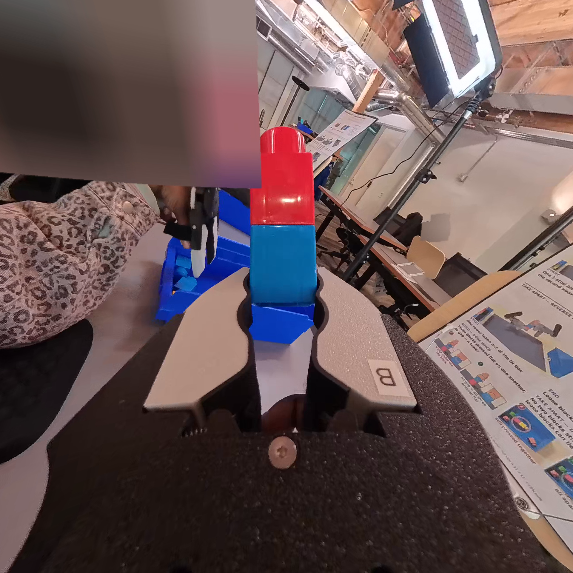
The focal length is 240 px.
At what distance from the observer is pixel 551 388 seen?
31.9cm

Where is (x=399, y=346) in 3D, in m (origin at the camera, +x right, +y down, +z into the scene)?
(0.038, 0.020, 0.080)

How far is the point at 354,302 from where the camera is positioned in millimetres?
100

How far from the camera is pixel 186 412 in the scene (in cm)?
6.1

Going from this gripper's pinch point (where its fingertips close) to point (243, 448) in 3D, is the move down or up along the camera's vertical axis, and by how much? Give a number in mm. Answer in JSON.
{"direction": "down", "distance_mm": 43}

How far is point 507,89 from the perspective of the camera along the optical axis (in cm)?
277.5

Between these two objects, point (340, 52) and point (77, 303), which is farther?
point (340, 52)

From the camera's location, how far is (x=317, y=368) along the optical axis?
7.2 centimetres

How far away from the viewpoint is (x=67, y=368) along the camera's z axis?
0.948ft

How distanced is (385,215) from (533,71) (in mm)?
2011

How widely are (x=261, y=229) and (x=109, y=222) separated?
273 millimetres

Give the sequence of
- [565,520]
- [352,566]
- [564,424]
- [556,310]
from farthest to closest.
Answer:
1. [556,310]
2. [564,424]
3. [565,520]
4. [352,566]

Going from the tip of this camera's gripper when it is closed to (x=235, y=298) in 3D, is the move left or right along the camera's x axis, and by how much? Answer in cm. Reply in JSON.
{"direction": "left", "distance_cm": 2.0}

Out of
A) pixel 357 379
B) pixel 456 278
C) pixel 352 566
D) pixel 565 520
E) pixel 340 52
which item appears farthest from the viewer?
pixel 340 52

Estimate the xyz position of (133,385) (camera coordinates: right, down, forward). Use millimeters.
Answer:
(-42, 27, 67)

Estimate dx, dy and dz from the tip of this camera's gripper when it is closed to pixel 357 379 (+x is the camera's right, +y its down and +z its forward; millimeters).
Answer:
(22, 36, -75)

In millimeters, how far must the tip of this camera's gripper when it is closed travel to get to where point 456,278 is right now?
2735

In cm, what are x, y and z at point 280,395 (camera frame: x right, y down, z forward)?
(-1.1, 19.3, 42.7)

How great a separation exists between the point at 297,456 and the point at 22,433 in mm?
331

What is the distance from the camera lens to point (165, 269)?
445 mm

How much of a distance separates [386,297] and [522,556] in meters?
3.511

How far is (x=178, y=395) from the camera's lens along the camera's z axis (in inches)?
2.54

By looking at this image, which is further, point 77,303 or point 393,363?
point 77,303

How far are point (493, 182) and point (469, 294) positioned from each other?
5294 mm

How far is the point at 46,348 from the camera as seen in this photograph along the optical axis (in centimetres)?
28.9

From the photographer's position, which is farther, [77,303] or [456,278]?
[456,278]
